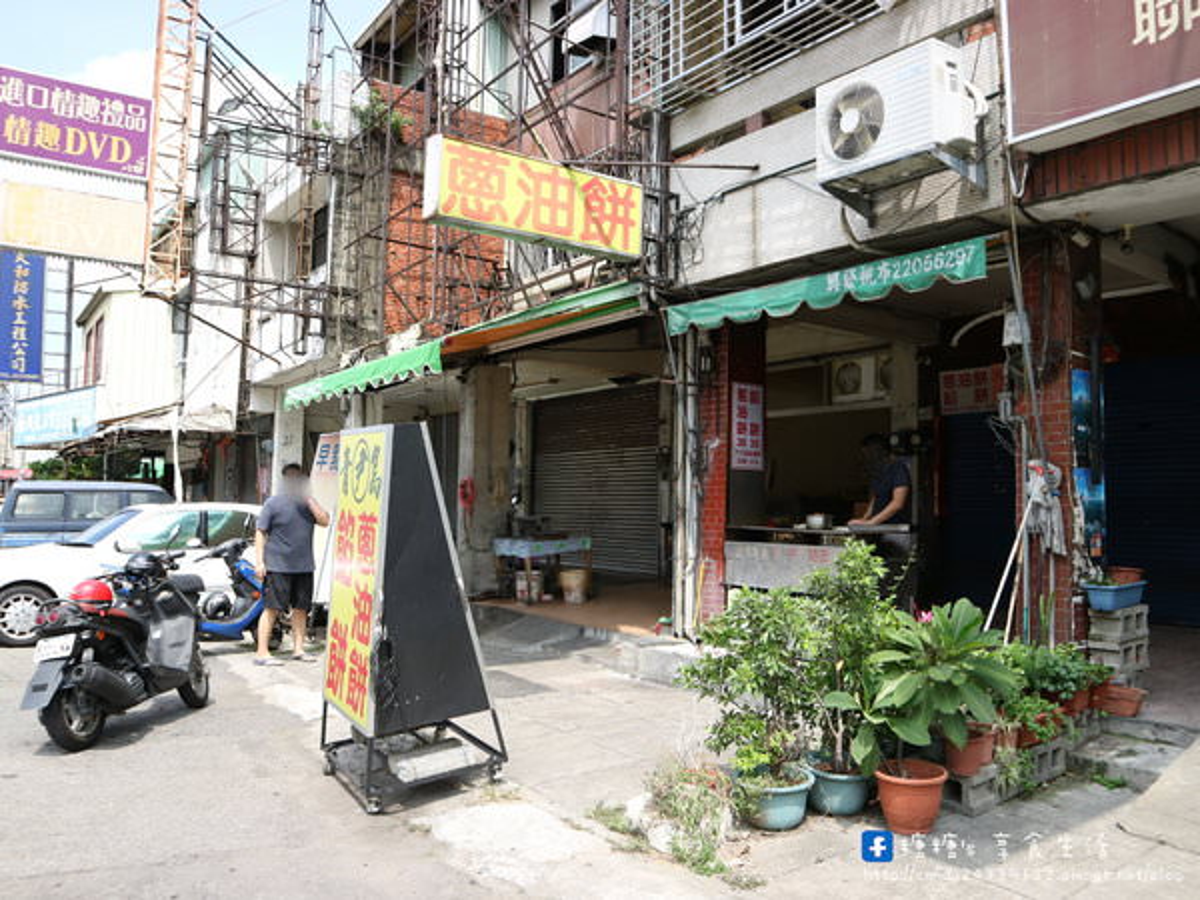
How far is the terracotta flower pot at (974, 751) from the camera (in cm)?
435.2
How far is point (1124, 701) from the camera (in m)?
5.375
